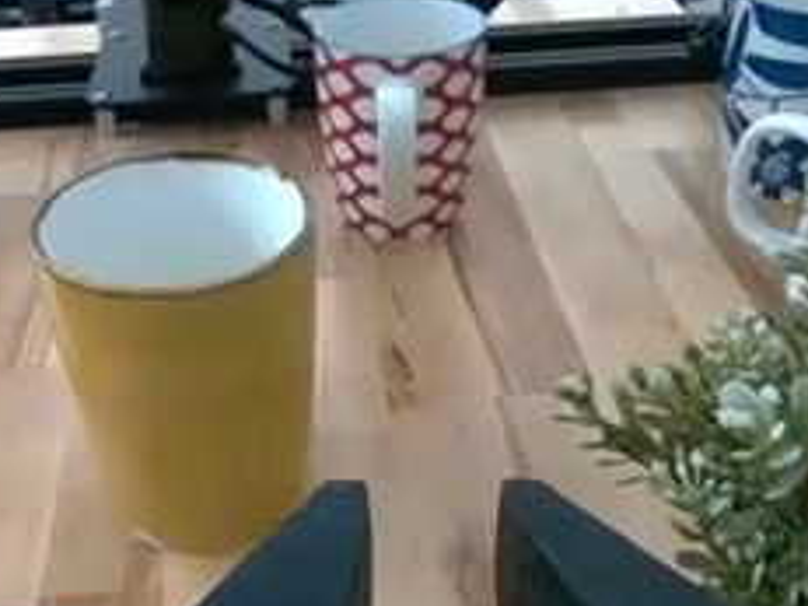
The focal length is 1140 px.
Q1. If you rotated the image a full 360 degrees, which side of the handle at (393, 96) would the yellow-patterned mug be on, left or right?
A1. Left.

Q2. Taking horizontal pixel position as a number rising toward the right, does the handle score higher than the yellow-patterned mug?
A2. Yes.

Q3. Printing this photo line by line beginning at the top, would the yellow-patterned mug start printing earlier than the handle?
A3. No.

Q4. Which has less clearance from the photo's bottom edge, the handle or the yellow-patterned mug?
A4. The yellow-patterned mug.

